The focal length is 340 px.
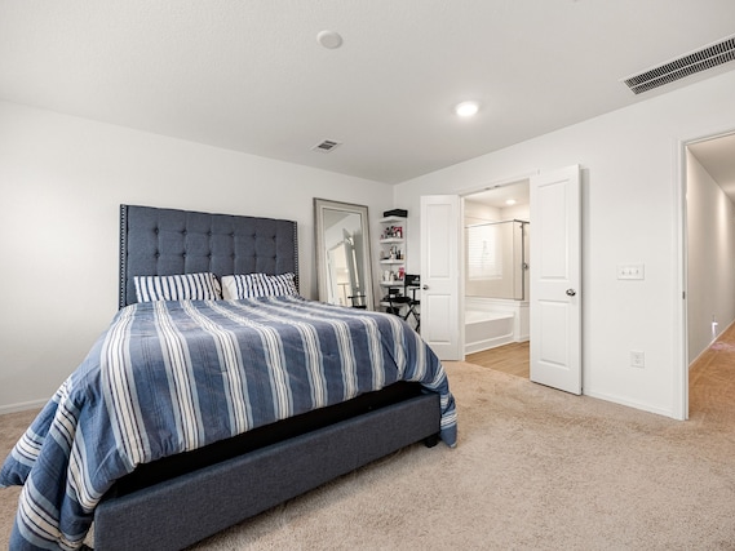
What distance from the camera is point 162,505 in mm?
1225

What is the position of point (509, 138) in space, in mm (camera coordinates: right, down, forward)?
(1447, -1388, 3356)

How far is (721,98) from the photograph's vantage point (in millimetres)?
2208

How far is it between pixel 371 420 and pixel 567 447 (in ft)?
4.19

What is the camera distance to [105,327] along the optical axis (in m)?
3.05

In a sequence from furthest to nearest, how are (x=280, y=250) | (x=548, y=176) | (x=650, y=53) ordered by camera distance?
(x=280, y=250), (x=548, y=176), (x=650, y=53)

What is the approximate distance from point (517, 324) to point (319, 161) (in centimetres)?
373

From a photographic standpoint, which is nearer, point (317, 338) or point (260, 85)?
point (317, 338)

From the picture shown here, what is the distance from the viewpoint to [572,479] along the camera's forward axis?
172 cm

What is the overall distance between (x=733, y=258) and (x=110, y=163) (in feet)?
32.1

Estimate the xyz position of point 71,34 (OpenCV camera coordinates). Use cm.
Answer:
(-168, -137, 197)

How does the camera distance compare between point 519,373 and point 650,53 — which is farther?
point 519,373

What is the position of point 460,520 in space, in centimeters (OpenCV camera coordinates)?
(41, 107, 146)

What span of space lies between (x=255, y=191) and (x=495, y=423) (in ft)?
11.0

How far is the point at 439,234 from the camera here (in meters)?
4.14

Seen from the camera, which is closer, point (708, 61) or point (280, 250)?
point (708, 61)

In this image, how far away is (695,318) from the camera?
11.8 feet

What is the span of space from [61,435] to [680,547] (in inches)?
90.5

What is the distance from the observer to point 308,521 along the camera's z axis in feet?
4.88

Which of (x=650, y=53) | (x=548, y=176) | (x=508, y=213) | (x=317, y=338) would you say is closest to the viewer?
(x=317, y=338)

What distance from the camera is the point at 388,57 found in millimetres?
2104

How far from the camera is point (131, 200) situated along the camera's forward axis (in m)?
3.21

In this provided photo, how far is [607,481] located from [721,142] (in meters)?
3.69
